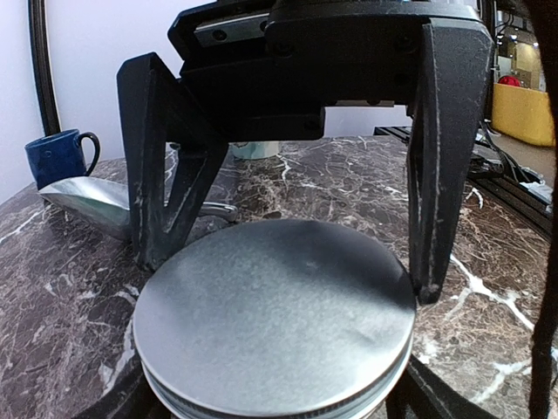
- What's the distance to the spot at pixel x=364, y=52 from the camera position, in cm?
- 8.5 centimetres.
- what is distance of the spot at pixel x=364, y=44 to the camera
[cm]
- 8.2 centimetres.
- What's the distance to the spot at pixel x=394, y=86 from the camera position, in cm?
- 10.4 centimetres.
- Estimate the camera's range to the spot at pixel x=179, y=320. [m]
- 0.073 metres.
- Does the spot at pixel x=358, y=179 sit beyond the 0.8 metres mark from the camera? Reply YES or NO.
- NO.
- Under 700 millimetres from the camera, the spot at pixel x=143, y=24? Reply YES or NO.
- YES.
